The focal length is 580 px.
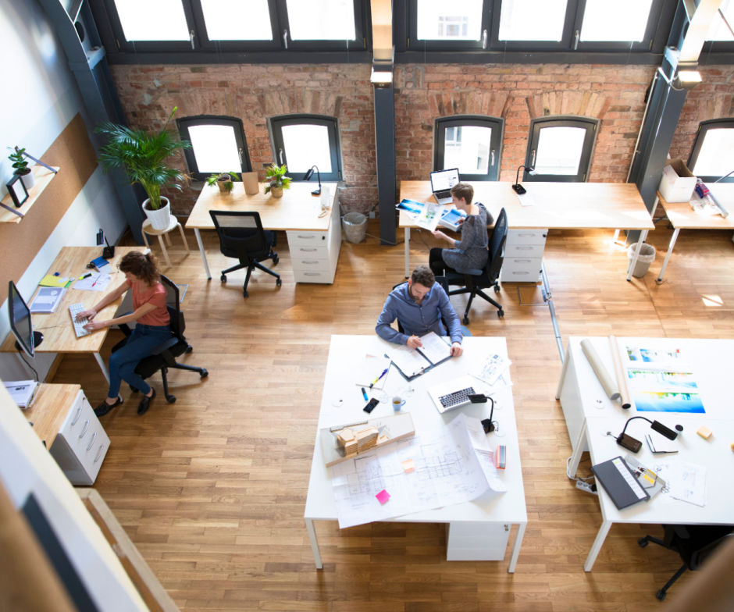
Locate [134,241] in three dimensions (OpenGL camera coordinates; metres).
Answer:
(-2.95, 0.82, -7.34)

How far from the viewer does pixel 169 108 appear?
6.77m

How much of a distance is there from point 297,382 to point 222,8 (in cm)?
408

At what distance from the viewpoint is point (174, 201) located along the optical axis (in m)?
7.54

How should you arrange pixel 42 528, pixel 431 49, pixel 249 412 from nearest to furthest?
pixel 42 528 → pixel 249 412 → pixel 431 49

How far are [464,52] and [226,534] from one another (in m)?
5.24

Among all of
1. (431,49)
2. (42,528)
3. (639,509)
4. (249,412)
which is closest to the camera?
(42,528)

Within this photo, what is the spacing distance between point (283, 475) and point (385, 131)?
12.2ft

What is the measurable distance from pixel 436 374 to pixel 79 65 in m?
5.00

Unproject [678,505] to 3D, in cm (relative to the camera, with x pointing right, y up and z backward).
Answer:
(192, -123, -356)

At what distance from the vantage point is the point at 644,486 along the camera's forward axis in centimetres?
363

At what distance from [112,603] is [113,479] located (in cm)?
498

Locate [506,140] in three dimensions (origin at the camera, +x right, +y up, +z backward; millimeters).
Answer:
(1630, 1931, -6762)

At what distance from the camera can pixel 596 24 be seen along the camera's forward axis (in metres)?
5.99

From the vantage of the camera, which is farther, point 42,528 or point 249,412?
point 249,412

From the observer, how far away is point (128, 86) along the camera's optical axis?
6652 millimetres

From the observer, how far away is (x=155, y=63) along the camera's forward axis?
21.2 ft

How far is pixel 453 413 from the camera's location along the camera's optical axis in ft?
13.4

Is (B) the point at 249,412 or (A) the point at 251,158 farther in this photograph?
(A) the point at 251,158

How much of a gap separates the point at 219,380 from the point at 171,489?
1.17m

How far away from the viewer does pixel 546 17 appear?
6004 mm

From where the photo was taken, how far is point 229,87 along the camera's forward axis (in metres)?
6.60

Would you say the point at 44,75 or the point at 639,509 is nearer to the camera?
the point at 639,509
